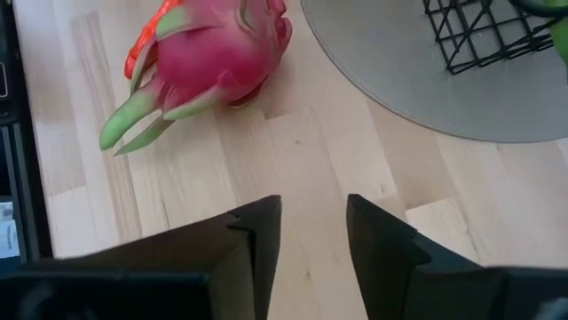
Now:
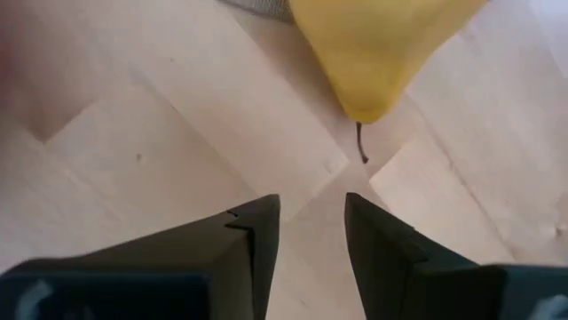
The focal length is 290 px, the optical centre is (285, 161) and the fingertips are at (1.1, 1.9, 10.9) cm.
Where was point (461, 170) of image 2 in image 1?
[474, 237]
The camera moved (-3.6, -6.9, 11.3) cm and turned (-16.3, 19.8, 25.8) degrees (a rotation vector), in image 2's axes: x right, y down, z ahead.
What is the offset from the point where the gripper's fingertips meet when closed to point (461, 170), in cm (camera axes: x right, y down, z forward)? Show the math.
Same point in image 1: (474, 237)
Lens distortion: small
Corrected for the turn = (474, 237) rotated by (16.3, -19.8, -25.8) degrees = (351, 94)
Disparity in x = 351 − 461 = -110 px
Pixels from centre = 351 − 285 = 66 px
Depth = (focal length × move right − pixels from centre × move ahead) / disparity = (290 × (-3.6) − 66 × 11.3) / (-110) = (-1044 − 745.8) / (-110) = -1789.8 / (-110) = 16.3 cm
Right of the camera = (x − centre x) × depth / focal length = (461 − 285) × 16.3 / 290 = 9.9 cm
Down from the camera = (y − centre y) × depth / focal length = (170 − 161) × 16.3 / 290 = 0.5 cm
Offset = (right, down, depth) − fingertips = (9.9, 0.5, 16.3) − (1.1, 1.9, 10.9) = (8.8, -1.4, 5.4) cm
Is that point where the fingertips would close? no
